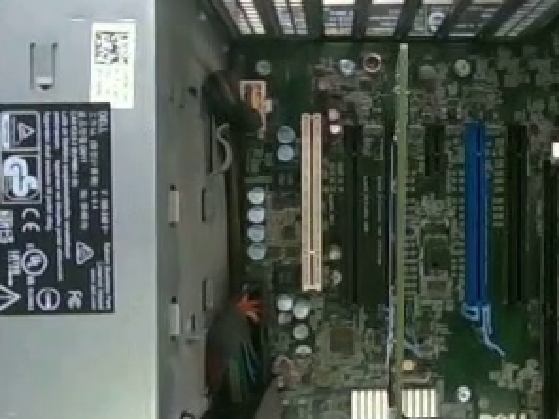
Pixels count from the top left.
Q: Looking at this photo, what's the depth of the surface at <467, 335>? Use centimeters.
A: About 36.7 cm.
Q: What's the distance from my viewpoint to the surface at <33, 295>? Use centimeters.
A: About 23.4 cm.
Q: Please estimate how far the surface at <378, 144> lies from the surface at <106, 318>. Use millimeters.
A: About 183 mm.
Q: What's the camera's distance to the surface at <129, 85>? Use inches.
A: About 9.1 in.
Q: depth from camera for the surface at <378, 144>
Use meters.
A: About 0.370 m.
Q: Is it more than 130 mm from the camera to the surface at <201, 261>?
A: Yes.
